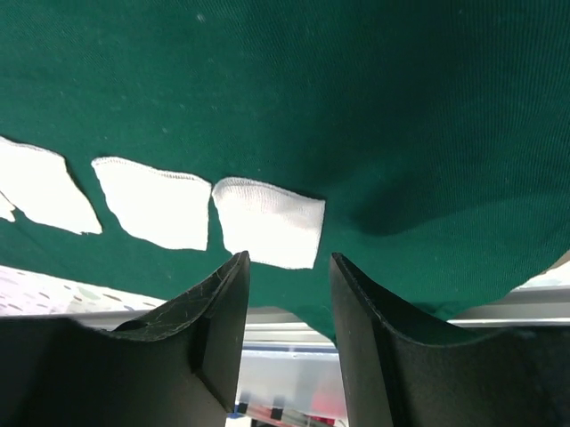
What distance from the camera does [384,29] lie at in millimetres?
82

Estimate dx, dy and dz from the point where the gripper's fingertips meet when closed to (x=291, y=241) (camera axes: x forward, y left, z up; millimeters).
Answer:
(24, -1, 7)

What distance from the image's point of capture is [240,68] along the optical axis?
99 mm

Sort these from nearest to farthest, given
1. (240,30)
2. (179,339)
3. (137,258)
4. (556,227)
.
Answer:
(179,339), (240,30), (556,227), (137,258)

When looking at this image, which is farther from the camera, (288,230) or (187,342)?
(288,230)

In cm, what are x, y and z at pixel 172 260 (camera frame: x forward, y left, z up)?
(22.3, 7.6, -2.6)

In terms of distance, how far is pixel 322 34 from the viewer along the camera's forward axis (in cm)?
8.6

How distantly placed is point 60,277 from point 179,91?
274mm

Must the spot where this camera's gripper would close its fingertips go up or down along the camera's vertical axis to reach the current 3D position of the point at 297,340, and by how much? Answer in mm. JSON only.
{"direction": "down", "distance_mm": 96}

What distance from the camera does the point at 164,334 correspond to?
6.5cm

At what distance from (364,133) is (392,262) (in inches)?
3.24

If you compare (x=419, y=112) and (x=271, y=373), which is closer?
(x=419, y=112)

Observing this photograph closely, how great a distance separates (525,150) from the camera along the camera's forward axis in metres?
0.102

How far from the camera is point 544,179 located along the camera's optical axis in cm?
10.9

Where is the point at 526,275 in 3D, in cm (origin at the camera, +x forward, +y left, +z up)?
(15.6, -10.5, -2.5)

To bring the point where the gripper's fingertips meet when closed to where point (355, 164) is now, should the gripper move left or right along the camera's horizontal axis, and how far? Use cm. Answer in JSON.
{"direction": "right", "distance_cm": 2.3}

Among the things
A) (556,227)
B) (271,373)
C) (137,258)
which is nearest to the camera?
(556,227)

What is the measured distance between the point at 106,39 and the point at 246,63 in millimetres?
42

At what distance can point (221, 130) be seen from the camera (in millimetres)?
121

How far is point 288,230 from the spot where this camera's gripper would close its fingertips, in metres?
0.020

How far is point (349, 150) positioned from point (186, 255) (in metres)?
0.134

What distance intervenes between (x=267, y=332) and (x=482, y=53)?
29.2 centimetres

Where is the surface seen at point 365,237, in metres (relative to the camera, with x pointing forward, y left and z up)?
(0.157, -0.033, -0.008)

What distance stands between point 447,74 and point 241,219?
0.106 metres

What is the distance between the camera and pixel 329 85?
0.321ft

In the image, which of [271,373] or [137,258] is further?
[271,373]

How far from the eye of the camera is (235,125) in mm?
118
